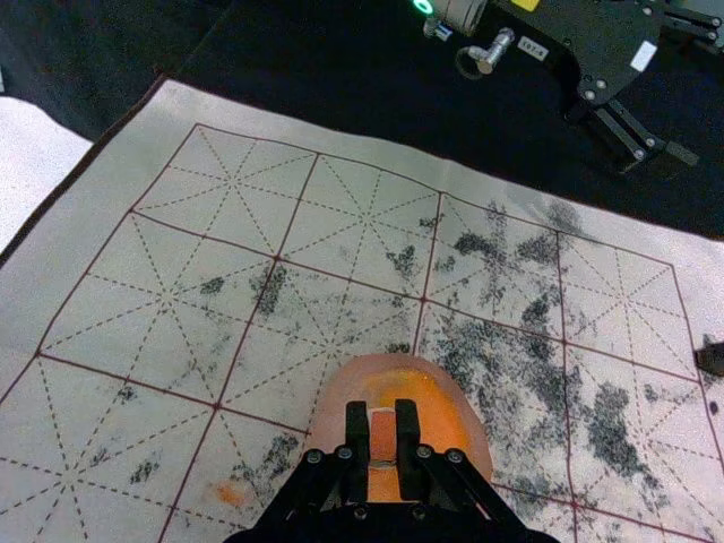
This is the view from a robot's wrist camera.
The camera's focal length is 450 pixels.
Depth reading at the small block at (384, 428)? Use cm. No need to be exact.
16
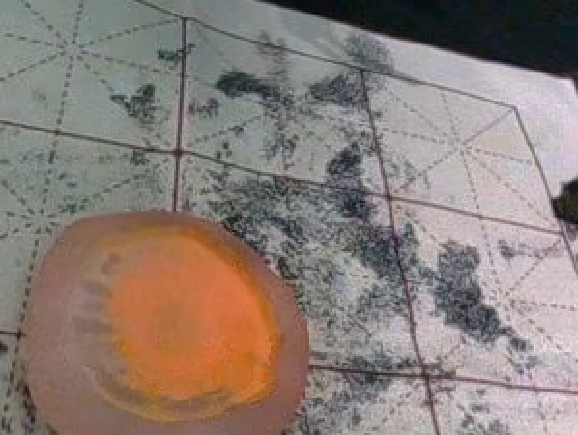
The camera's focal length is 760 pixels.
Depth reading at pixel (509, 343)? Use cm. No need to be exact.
32
